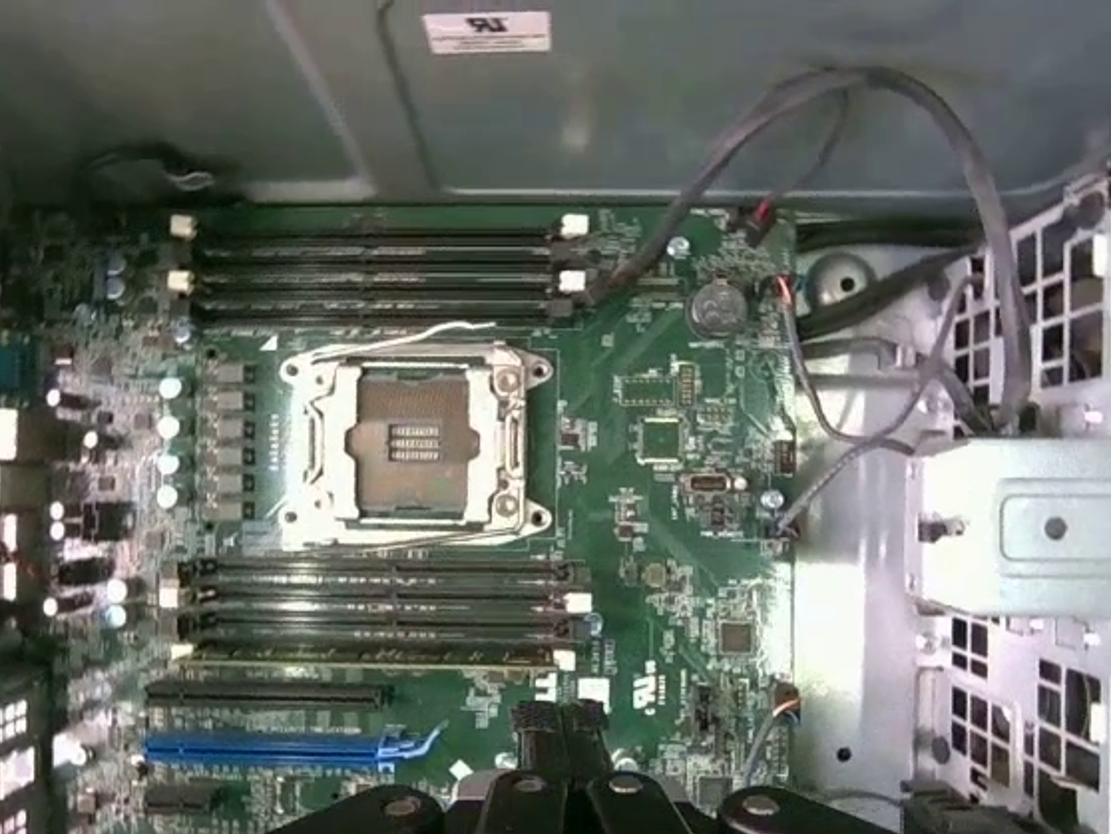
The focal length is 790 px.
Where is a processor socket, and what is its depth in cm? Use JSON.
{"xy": [409, 432], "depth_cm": 29.8}
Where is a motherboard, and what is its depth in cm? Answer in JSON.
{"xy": [395, 486], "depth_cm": 29.8}
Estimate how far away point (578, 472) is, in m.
0.298
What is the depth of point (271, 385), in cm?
30.2
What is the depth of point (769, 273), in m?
0.297
